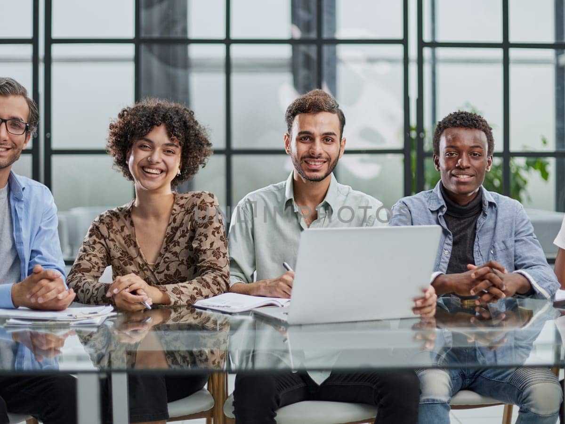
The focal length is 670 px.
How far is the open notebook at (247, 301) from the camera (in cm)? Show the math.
Edges: (193, 305), (289, 300)
Actual size ≈ 28.1 cm
Apparent size = √((289 − 193)² + (305 − 300)²) = 96 px
Distance = focal length × actual size / apparent size = 670 × 28.1 / 96 = 196.1 cm
